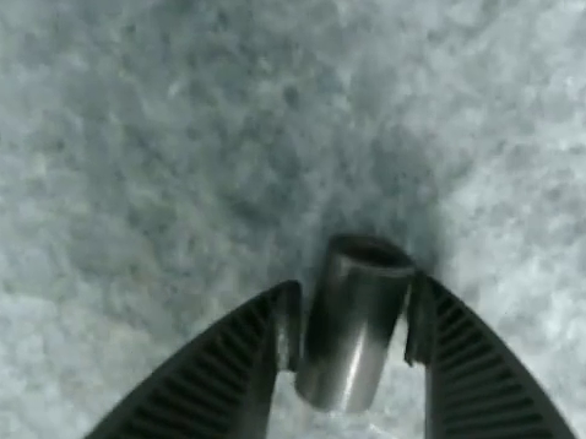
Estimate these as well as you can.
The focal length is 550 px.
Please tell me the depth of the surface at (408, 148) as seen from the camera. (in millimeters)
108 millimeters, roughly.
What's the range from the camera to the dark metal sleeve seen at (354, 320), in millimeters?
Looks like 109 millimeters.
The surface at (338, 286) — depth, in millimeters?
Roughly 109 millimeters.
I'm wondering how far the surface at (565, 145) is from the dark metal sleeve seen at (354, 320). (in millimeters)
Best guess: 54 millimeters.
Tell me the distance from the camera to the surface at (275, 5). (in millimeters)
The camera is 104 millimeters from the surface at (275, 5).
What's the depth to the surface at (565, 145), in millimeters?
The surface at (565, 145) sits about 104 millimeters away.
